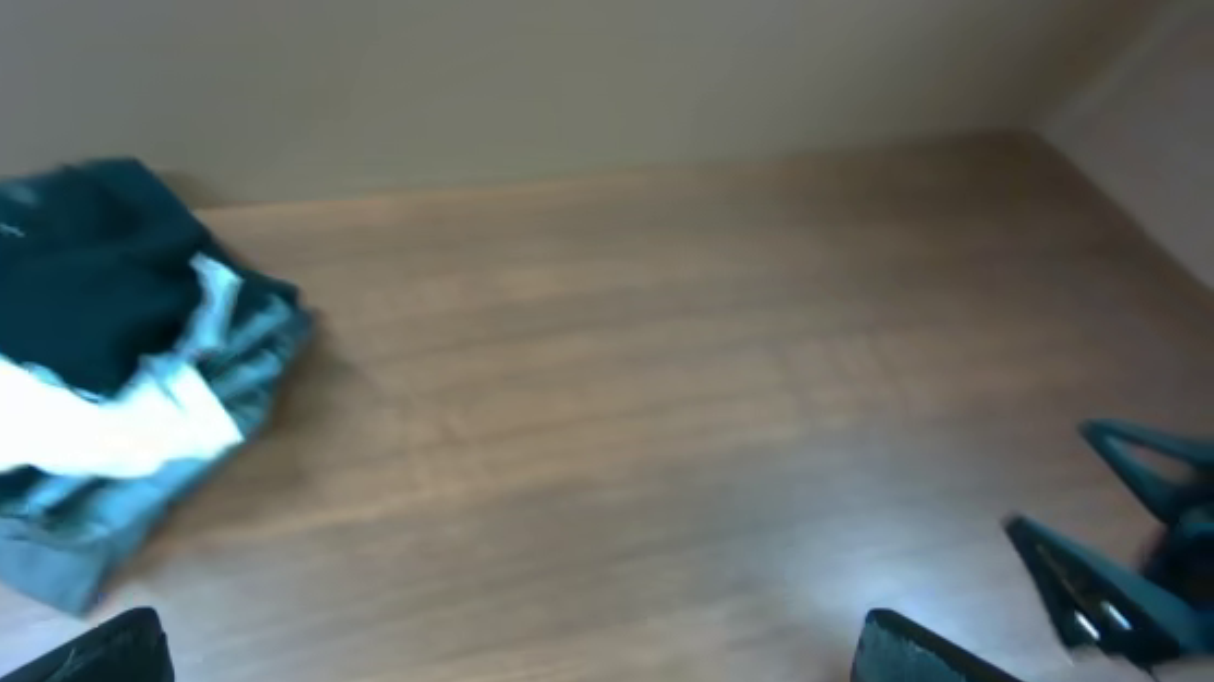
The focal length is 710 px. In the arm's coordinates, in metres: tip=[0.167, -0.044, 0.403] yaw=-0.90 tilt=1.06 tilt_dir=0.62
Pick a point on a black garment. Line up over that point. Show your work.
Black garment: pixel (33, 264)
Spot straight below the gripper: below the picture
Error right in the picture ≈ -0.260 m
Error up in the picture ≈ 0.261 m
Picture right, in the arm's axes = (cos(yaw), sin(yaw)) = (cos(-0.90), sin(-0.90)) = (0.622, -0.783)
Picture up, in the arm's axes = (-sin(yaw), cos(yaw)) = (0.783, 0.622)
Move = error right * picture right + error up * picture up = -0.260 * (0.622, -0.783) + 0.261 * (0.783, 0.622) = (0.043, 0.366) m
Goal = tip + move = (0.167, -0.044) + (0.043, 0.366) = (0.210, 0.322) m
Distance to move = sqrt(0.043^2 + 0.366^2) = 0.369 m
Lined up before the move (within 0.02 m)? 0.369 >= 0.02, so no
